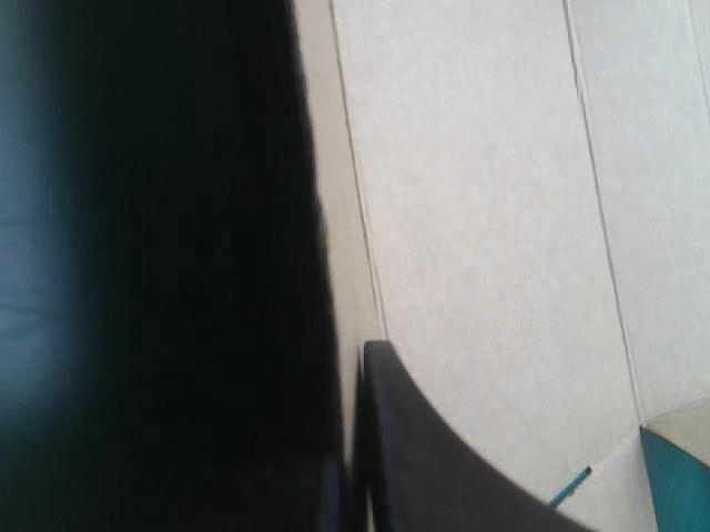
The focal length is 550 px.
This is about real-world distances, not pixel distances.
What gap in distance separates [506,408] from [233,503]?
0.602 feet

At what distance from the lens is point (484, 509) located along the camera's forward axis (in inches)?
2.40

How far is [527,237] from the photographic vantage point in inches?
9.59

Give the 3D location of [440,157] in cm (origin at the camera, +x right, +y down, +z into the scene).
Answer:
(3.4, -3.1, 20.8)

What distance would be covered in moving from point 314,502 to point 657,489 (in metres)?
0.310

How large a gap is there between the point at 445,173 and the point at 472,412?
0.092m

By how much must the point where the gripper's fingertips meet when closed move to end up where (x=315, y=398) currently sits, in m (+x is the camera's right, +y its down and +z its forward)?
(-0.007, -0.005, -0.028)

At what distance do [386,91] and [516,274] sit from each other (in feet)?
0.323

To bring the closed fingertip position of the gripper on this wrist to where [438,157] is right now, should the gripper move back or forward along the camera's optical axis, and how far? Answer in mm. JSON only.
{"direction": "forward", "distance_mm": 87}

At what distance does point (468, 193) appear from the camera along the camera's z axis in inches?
8.58

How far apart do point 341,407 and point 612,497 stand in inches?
9.82

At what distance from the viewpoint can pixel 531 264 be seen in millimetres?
244

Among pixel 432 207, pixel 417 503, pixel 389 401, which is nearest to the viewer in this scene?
pixel 417 503

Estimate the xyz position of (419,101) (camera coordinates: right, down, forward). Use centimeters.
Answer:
(2.6, -5.1, 20.3)

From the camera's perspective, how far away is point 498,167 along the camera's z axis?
0.234m

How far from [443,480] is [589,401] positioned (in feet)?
0.763

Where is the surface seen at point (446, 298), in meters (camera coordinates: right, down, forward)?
(0.036, 0.023, 0.205)

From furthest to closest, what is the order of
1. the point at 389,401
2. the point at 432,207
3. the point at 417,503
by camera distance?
the point at 432,207 > the point at 389,401 > the point at 417,503

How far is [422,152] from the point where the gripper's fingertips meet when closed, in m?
0.106

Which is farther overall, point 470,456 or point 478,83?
point 478,83

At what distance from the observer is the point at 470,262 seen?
0.705ft

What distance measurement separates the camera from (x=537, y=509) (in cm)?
6.1

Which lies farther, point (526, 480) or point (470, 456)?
point (526, 480)

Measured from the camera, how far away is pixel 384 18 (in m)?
0.196

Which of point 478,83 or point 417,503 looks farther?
point 478,83

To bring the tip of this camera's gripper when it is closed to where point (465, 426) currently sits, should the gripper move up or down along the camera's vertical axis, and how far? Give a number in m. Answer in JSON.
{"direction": "down", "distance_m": 0.039}

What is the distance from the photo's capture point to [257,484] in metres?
0.068
